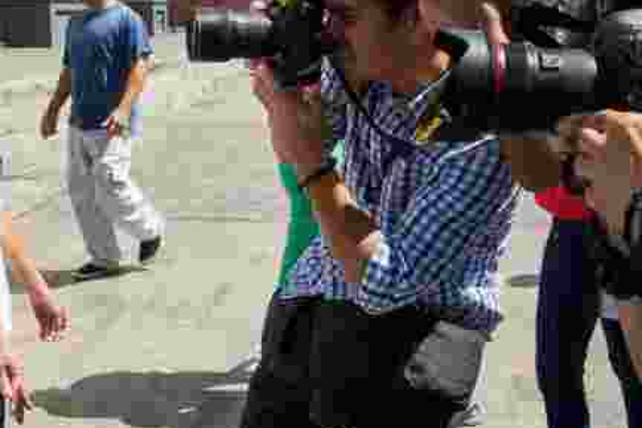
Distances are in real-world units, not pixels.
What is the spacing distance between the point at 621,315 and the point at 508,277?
5097mm

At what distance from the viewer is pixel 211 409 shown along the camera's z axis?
447 cm

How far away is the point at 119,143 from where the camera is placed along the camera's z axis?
259 inches

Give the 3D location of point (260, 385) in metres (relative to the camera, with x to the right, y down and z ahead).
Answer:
(-0.12, 0.35, 2.43)

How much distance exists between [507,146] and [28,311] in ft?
13.7

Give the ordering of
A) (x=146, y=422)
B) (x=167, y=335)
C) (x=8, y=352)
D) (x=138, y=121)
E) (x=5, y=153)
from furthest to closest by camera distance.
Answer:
(x=5, y=153), (x=138, y=121), (x=167, y=335), (x=146, y=422), (x=8, y=352)

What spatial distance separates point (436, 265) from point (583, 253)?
119 centimetres

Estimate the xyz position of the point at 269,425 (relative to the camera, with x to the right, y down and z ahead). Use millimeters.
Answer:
(-105, 431, 2406)

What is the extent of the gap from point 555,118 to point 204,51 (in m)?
1.06

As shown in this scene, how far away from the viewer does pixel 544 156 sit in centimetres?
200

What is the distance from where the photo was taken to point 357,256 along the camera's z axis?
217 cm

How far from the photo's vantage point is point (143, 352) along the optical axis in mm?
5103

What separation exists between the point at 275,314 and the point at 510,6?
85 centimetres

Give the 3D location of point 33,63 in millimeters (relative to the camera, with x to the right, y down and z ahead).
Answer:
(-3646, -1925, 14665)

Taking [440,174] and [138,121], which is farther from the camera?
[138,121]

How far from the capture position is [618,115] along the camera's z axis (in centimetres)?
126

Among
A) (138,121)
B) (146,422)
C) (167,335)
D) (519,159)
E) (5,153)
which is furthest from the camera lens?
(5,153)

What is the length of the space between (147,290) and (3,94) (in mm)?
5022

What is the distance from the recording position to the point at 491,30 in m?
1.80

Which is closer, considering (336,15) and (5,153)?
(336,15)

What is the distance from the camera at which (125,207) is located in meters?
6.55

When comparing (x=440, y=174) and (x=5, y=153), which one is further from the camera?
(x=5, y=153)

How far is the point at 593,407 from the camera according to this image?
4574mm
